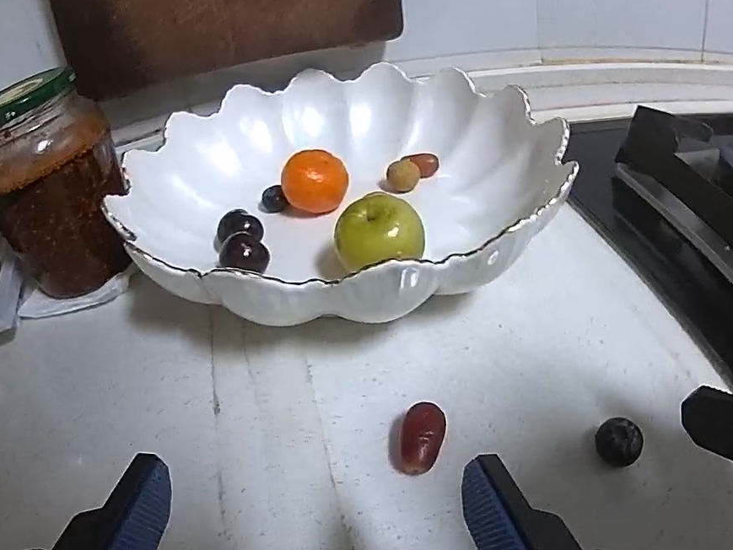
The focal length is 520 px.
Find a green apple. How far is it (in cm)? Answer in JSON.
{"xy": [377, 231], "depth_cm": 25.6}
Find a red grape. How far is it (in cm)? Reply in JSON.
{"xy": [417, 438], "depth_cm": 20.8}
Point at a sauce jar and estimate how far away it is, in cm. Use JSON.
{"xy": [44, 182], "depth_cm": 27.3}
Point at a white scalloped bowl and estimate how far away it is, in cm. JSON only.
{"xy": [498, 258], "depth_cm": 22.5}
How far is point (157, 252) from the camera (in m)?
0.28
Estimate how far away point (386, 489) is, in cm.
20.9
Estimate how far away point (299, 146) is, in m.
0.41
